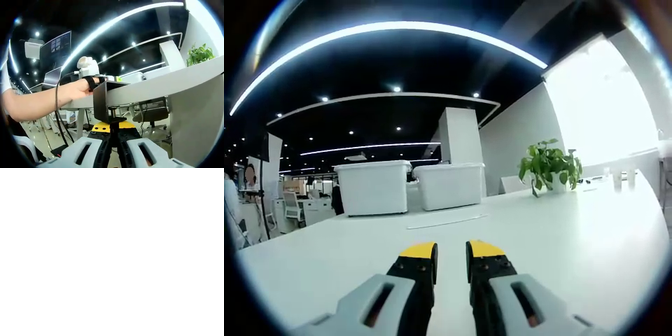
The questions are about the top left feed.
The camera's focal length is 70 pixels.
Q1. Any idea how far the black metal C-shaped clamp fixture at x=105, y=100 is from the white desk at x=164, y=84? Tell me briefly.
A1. That's roughly 2.9 inches.

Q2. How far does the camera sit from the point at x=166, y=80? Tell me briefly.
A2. About 2.8 inches.

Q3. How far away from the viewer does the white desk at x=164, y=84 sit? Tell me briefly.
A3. Looks like 2.8 inches.

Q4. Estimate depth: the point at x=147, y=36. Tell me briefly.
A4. The point at x=147, y=36 sits about 94.7 inches away.

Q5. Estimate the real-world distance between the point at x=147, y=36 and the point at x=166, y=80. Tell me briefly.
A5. Just about 130.9 inches.

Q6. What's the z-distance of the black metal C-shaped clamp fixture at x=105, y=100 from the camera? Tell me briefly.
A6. It's about 3.5 inches away.

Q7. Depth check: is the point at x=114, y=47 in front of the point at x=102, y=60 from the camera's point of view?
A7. Yes

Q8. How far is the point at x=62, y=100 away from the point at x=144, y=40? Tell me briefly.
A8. roughly 137.2 inches

